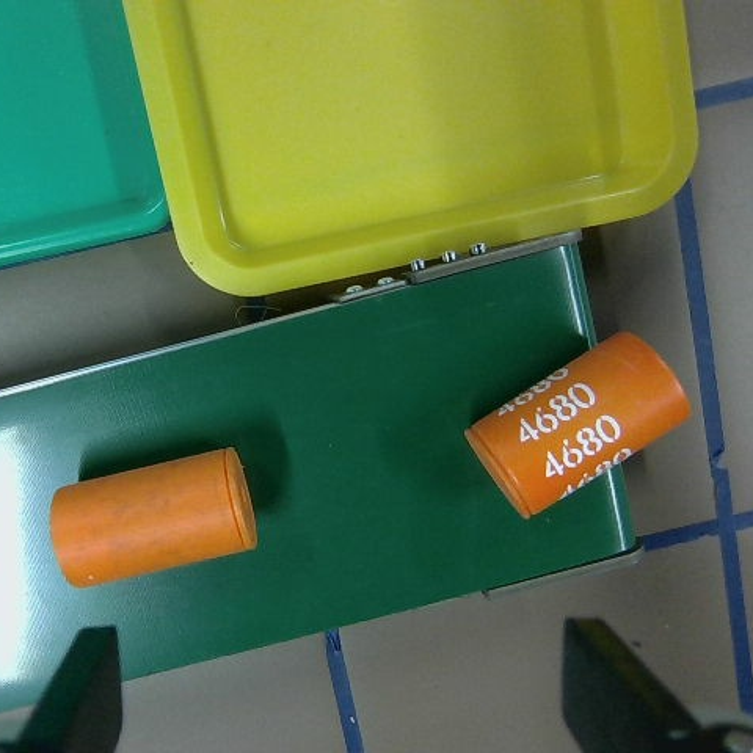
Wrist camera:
Find the true width of the orange cylinder at x=609, y=403.
A) 1.1 inches B) 1.9 inches
B
Could you tell me how long the orange cylinder at x=609, y=403 is in the real world?
A) 10.3 inches B) 3.5 inches C) 7.2 inches D) 5.0 inches
B
Depth of the green tray at x=344, y=403 from the viewer?
A) 22.3 inches B) 13.3 inches
B
In this picture, how far from the camera is the orange cylinder at x=609, y=403?
A) 20.7 inches B) 12.5 inches C) 34.0 inches
B
Find the distance between the yellow tray at x=339, y=137 and the camera.
A) 15.2 inches B) 6.9 inches
A
I'm wondering how far the green tray at x=344, y=403 is from the orange cylinder at x=609, y=403.
A) 4.6 inches B) 12.1 inches C) 7.4 inches D) 2.8 inches
A
